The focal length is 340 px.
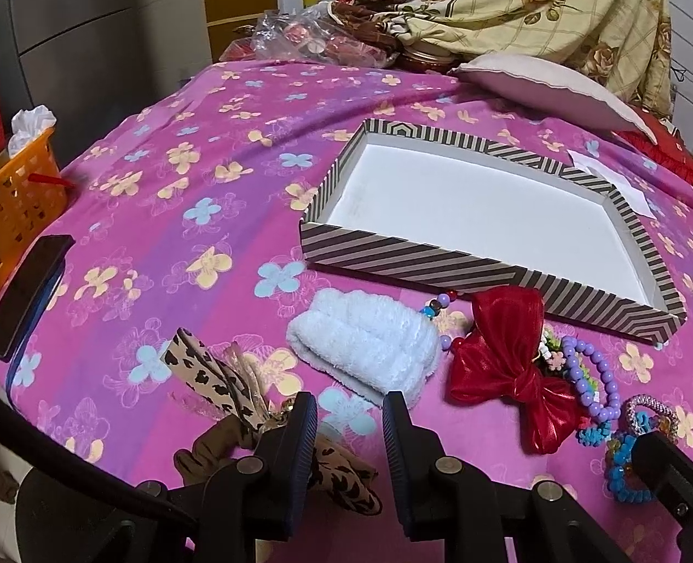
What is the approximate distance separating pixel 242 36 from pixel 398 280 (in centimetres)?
107.6

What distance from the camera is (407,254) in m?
0.22

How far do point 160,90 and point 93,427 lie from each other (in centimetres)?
177.8

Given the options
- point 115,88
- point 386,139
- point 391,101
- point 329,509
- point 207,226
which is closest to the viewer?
point 329,509

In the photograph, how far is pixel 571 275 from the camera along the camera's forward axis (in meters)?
0.26

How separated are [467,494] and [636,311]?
23.2cm

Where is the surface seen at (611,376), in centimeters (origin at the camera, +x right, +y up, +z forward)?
(19.6, -6.5, 18.5)

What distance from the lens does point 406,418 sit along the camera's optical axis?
0.10 meters

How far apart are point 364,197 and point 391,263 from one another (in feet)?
0.36

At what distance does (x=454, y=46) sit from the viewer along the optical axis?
715 millimetres

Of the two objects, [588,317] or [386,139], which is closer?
[588,317]

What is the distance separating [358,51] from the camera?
30.34 inches

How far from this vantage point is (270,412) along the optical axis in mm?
177

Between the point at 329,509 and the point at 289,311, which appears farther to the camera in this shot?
the point at 289,311

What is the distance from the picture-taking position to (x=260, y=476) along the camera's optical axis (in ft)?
0.23

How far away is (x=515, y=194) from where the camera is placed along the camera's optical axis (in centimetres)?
33.4

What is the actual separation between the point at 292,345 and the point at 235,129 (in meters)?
0.39

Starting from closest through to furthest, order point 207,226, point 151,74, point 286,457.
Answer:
point 286,457 < point 207,226 < point 151,74

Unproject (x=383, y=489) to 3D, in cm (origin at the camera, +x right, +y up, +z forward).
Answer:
(2.0, -11.1, 15.5)

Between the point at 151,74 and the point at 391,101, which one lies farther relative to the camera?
the point at 151,74

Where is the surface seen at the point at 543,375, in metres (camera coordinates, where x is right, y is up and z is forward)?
(0.130, -0.059, 0.187)

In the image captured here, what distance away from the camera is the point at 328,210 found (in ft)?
0.92

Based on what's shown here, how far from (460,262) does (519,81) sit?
489 mm
